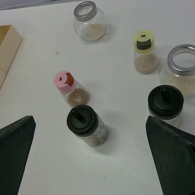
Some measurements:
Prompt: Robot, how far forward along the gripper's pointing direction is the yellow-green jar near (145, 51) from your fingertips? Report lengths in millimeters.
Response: The yellow-green jar near (145, 51): 272mm.

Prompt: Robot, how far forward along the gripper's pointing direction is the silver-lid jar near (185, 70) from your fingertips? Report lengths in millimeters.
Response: The silver-lid jar near (185, 70): 187mm.

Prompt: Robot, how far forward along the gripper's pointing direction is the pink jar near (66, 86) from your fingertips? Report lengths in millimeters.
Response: The pink jar near (66, 86): 210mm.

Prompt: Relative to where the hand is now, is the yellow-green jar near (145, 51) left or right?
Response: Easy: right.

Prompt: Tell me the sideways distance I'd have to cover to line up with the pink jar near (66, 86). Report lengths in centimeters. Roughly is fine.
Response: That's 5cm to the left.

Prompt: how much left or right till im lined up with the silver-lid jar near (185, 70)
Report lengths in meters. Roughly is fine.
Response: Best guess: 0.18m to the right.

